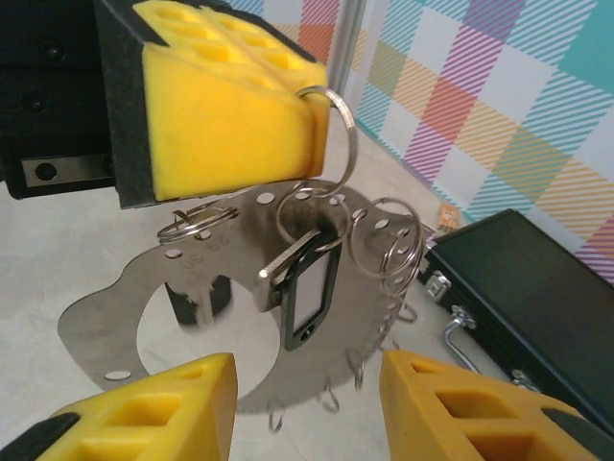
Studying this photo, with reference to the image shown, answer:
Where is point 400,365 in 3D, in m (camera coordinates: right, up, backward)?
(0.021, -0.028, -0.079)

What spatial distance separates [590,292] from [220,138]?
565 millimetres

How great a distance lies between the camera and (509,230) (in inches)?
21.38

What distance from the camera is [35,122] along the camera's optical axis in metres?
0.114

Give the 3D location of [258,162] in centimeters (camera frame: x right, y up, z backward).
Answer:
(-1.0, 1.5, -8.2)

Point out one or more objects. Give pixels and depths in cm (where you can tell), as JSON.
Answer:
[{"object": "keyring", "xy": [201, 226]}, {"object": "wire ring", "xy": [337, 120]}, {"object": "black oval tag", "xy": [312, 288], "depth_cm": 10.7}]

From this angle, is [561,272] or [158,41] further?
[561,272]

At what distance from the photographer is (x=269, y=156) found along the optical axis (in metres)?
0.081

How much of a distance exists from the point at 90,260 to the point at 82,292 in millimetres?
49

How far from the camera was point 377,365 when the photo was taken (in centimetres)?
43.2

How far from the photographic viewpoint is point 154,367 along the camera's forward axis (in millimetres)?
389

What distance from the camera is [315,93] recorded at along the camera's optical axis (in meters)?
0.080

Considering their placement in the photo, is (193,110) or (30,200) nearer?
(193,110)

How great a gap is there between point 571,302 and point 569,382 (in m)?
0.121

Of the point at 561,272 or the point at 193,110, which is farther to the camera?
the point at 561,272

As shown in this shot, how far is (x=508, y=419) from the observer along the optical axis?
6.0 cm

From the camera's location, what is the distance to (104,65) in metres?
0.098

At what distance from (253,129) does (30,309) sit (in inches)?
17.79
